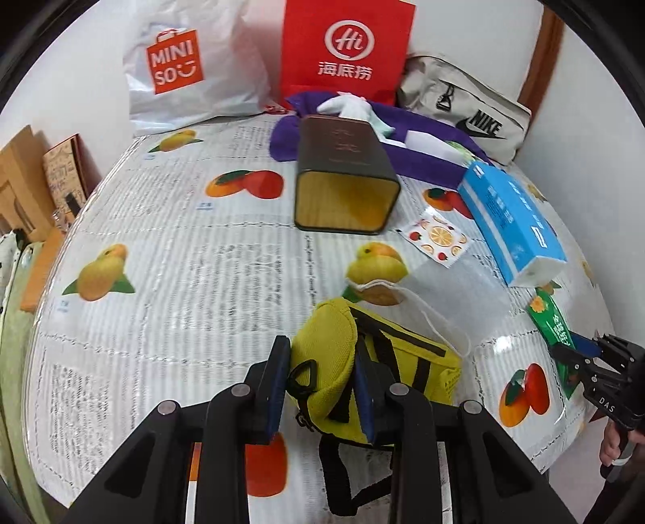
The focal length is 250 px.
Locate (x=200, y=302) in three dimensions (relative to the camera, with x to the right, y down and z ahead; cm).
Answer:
(-8.3, 1.6, 16.1)

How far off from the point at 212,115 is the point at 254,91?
8.1cm

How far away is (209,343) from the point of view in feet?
0.480

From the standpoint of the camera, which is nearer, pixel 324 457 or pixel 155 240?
pixel 324 457

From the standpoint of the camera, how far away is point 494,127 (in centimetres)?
35.8

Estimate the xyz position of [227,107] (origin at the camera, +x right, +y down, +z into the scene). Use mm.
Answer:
(-145, -275, 302)

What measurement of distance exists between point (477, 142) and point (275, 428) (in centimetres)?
59.7

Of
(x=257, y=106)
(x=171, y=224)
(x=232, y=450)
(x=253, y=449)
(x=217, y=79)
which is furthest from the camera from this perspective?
(x=257, y=106)

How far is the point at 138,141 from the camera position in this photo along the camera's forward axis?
0.963ft

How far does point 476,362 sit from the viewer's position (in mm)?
159

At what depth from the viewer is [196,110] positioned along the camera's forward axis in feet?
0.939

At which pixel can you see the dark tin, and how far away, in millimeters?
[343, 177], 167 millimeters

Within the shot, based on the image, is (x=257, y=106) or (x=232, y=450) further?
(x=257, y=106)

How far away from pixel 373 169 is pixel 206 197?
163 millimetres

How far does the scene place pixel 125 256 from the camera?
0.570 ft

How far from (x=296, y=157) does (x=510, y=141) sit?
51.8cm

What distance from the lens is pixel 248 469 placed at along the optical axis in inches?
4.25

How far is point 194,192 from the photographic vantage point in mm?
226
